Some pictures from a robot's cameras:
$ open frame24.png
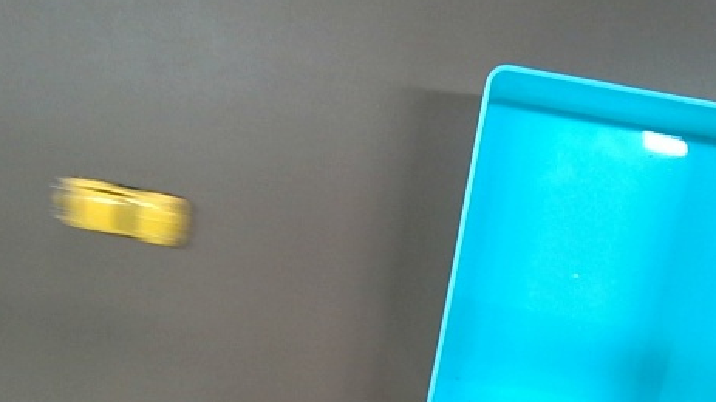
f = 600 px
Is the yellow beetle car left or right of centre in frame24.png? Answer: left
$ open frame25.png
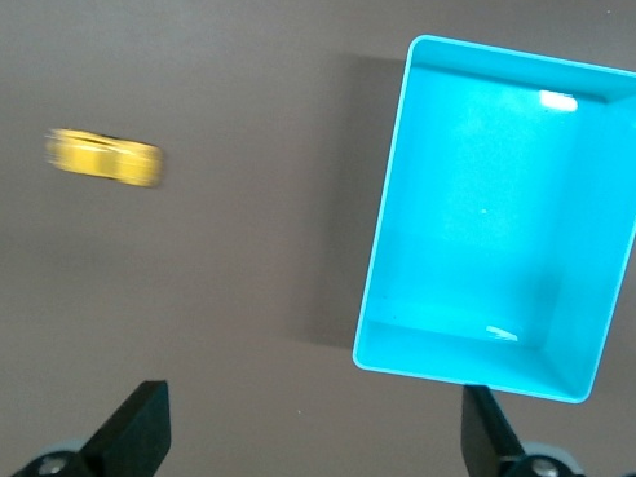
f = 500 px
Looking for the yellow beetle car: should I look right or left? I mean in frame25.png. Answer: left
